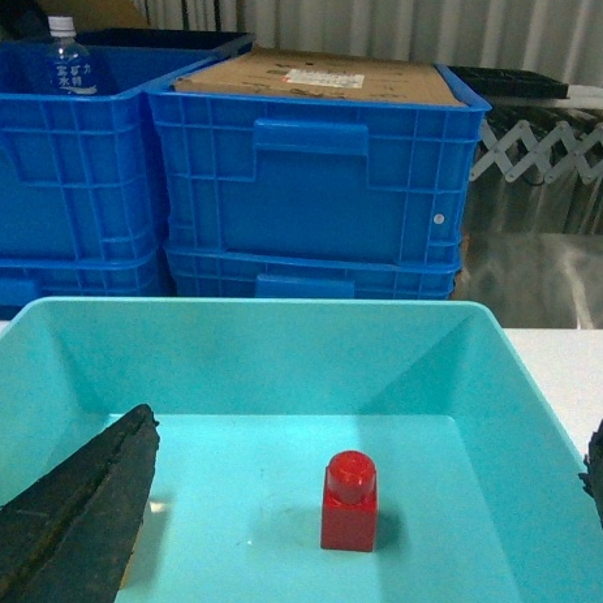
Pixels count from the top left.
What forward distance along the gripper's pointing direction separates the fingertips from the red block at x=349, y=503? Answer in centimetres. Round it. Measured along the approach axis, the fingertips are short of the red block at x=349, y=503 by 12 cm.
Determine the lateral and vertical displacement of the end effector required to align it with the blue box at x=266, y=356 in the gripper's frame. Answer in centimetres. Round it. The alignment correction needed for the blue box at x=266, y=356 in the gripper's own frame is 6 cm left and 15 cm down.
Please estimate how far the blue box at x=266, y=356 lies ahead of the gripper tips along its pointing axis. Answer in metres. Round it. The fingertips would draw level with the blue box at x=266, y=356 after a forward move of 0.23 m.
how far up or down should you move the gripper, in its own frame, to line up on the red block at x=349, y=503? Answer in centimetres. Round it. The up/down move of the end effector in its own frame that lines it up with the red block at x=349, y=503 is 16 cm down.
